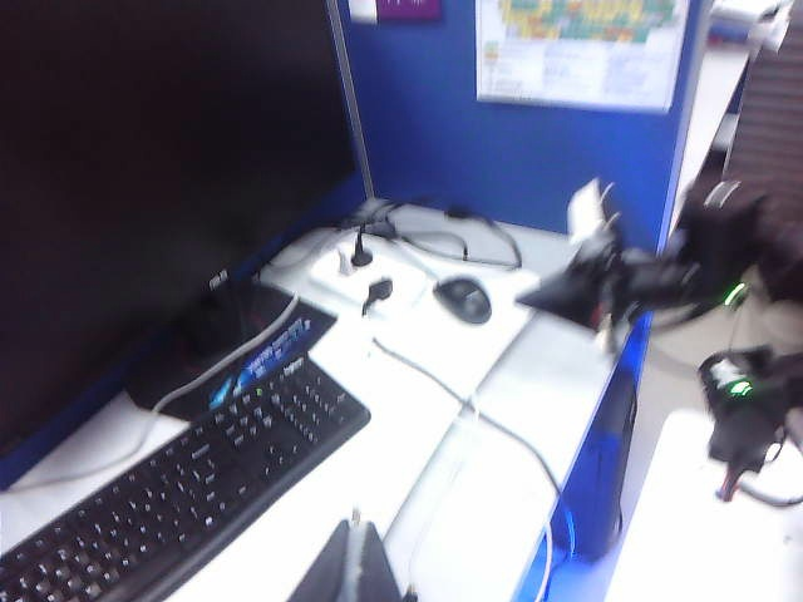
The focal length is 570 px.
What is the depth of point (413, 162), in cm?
109.1
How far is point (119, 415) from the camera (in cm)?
74.7
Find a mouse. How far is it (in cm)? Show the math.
Location: (463, 297)
Opposite edges: (451, 312), (480, 284)
Size in pixels = √((480 − 451)² + (312 − 284)²) = 40 px
True size ≈ 5.7 cm
Depth = focal length × true size ÷ size in pixels = 570 × 5.7 ÷ 40 = 81.2 cm
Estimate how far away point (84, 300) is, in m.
0.577
